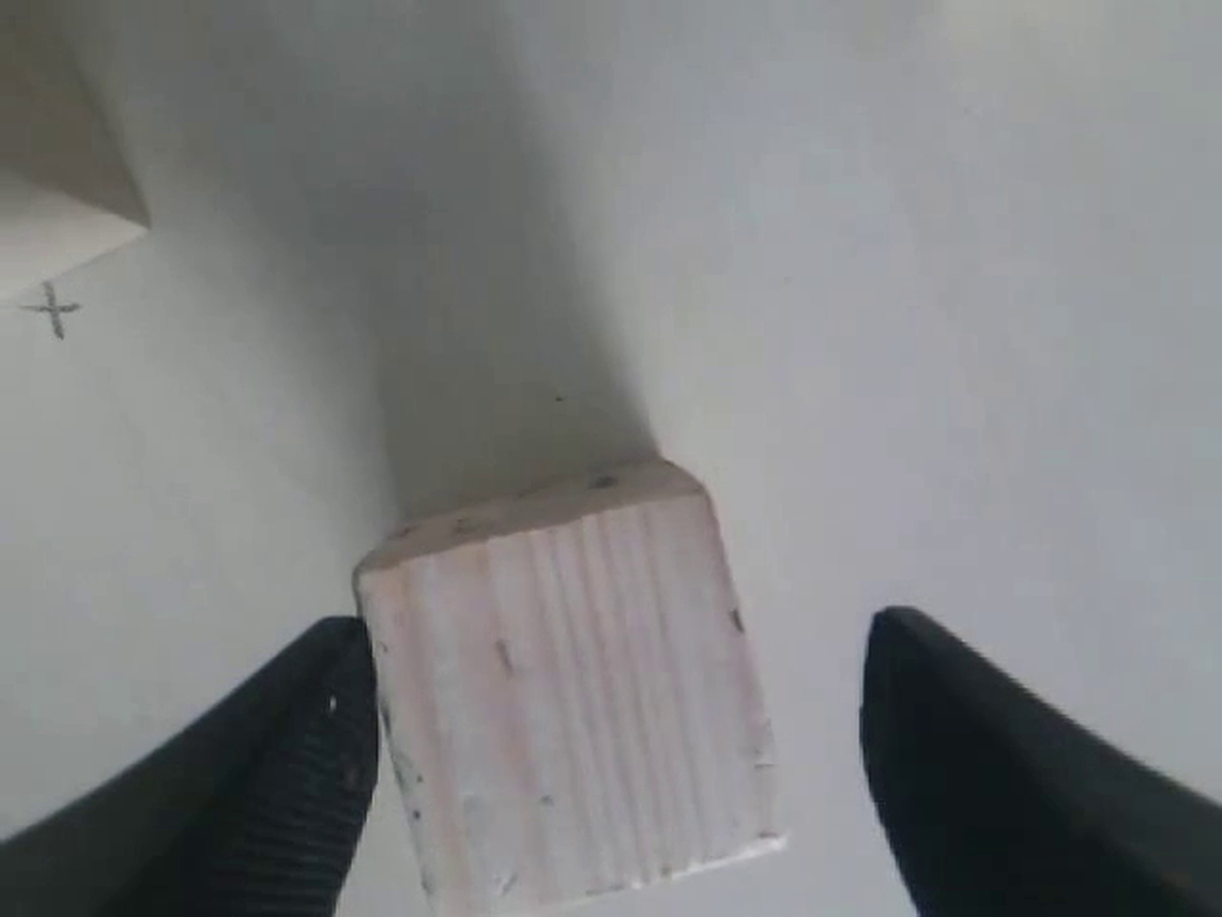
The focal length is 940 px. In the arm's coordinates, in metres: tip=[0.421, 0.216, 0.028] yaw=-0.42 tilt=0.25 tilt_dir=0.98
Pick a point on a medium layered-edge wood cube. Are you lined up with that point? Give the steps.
Medium layered-edge wood cube: at (571, 692)
Spot straight below the gripper: (619, 680)
Error right in the image ≈ -0.007 m
Error up in the image ≈ -0.002 m
Image right, in the arm's axes = (cos(yaw), sin(yaw)) = (cos(-0.42), sin(-0.42)) = (0.913, -0.408)
Image up, in the arm's axes = (-sin(yaw), cos(yaw)) = (0.408, 0.913)
Move = error right × image right + error up × image up = -0.007 × (0.913, -0.408) + (-0.002) × (0.408, 0.913) = (-0.007, 0.001) m
New position = tip + move = (0.421, 0.216) + (-0.007, 0.001) = (0.414, 0.217) m
Distance to move = √((-0.007)² + 0.001²) = 0.007 m
Lined up (within 0.02 m)? 0.007 < 0.02, so yes
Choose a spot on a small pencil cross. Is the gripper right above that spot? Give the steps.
Small pencil cross: at (56, 308)
Spot straight below the gripper: (619, 680)
Error right in the image ≈ -0.094 m
Error up in the image ≈ 0.047 m
Image right, in the arm's axes = (cos(yaw), sin(yaw)) = (cos(-0.42), sin(-0.42)) = (0.913, -0.408)
Image up, in the arm's axes = (-sin(yaw), cos(yaw)) = (0.408, 0.913)
Move = error right × image right + error up × image up = -0.094 × (0.913, -0.408) + 0.047 × (0.408, 0.913) = (-0.067, 0.081) m
New position = tip + move = (0.421, 0.216) + (-0.067, 0.081) = (0.354, 0.297) m
Distance to move = √((-0.067)² + 0.081²) = 0.105 m
Lined up (within 0.02 m)? 0.105 ≥ 0.02, so no
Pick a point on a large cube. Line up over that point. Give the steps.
Large cube: at (60, 193)
Spot straight below the gripper: (619, 680)
Error right in the image ≈ -0.078 m
Error up in the image ≈ 0.062 m
Image right, in the arm's axes = (cos(yaw), sin(yaw)) = (cos(-0.42), sin(-0.42)) = (0.913, -0.408)
Image up, in the arm's axes = (-sin(yaw), cos(yaw)) = (0.408, 0.913)
Move = error right × image right + error up × image up = -0.078 × (0.913, -0.408) + 0.062 × (0.408, 0.913) = (-0.046, 0.088) m
New position = tip + move = (0.421, 0.216) + (-0.046, 0.088) = (0.375, 0.304) m
Distance to move = √((-0.046)² + 0.088²) = 0.099 m
Already lined up (within 0.02 m)? 0.099 ≥ 0.02, so no
